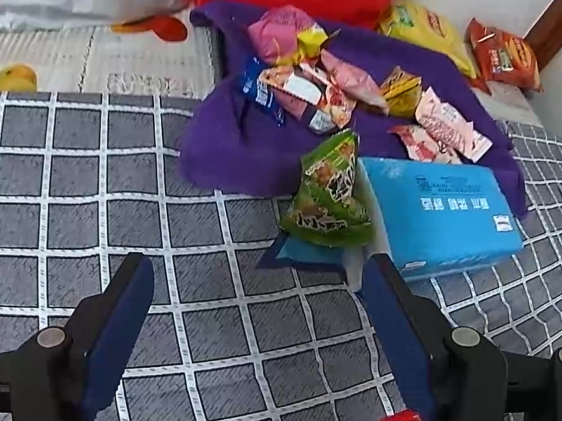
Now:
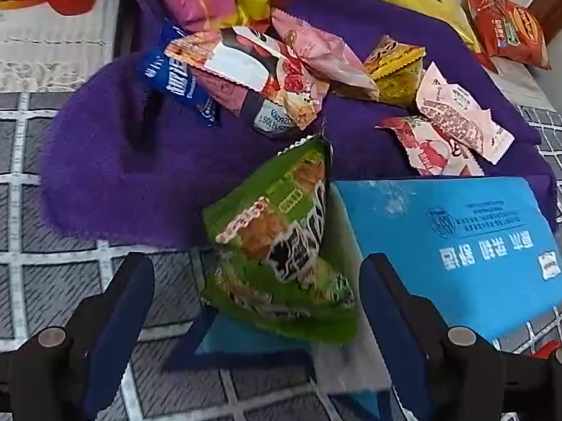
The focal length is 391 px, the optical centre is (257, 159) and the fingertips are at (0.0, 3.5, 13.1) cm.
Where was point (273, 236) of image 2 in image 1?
[330, 176]
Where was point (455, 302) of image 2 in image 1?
[429, 231]
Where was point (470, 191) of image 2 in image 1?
[446, 170]
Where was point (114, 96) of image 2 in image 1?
[228, 102]
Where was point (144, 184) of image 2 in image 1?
[251, 154]
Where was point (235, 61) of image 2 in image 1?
[301, 85]
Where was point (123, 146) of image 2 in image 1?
[238, 132]
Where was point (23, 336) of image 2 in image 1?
[168, 246]
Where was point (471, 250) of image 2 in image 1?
[442, 202]
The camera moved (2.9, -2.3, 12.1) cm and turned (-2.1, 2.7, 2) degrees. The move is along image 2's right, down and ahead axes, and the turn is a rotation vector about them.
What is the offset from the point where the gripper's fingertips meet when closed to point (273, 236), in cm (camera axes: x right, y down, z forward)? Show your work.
Match in image 1: (330, 176)
Lens distortion: small
Corrected for the turn = (330, 176) rotated by (2.1, -2.7, -2) degrees = (311, 159)
Parallax in y = 159 - 236 = -77 px
Pixels from centre = 159 - 159 = 0 px
Depth = (focal length · move down - pixels from centre · move ahead) / parallax = (391 · (-2.3) - 0 · 12.1) / (-77) = (-899.3 - 0) / (-77) = -899.3 / (-77) = 11.7 cm
Right of the camera = (x - centre x) · depth / focal length = (273 - 257) · 11.7 / 391 = 0.5 cm
Down from the camera = (y - centre y) · depth / focal length = (236 - 159) · 11.7 / 391 = 2.3 cm
Offset = (right, down, depth) - fingertips = (0.5, 2.3, 11.7) - (0.0, 3.5, 13.1) = (0.5, -1.2, -1.4) cm
Would closing now pinch that exact spot? maybe
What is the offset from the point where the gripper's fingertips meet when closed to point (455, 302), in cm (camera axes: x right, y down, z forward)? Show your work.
Match in image 1: (429, 231)
Lens distortion: too large to triangulate
Depth ≈ 13.8 cm
Right of the camera ≈ 8.1 cm
Down from the camera ≈ 5.8 cm
Offset = (right, down, depth) - fingertips = (8.1, 5.8, 13.8) - (0.0, 3.5, 13.1) = (8.1, 2.3, 0.7) cm
Would closing now pinch that exact spot? no
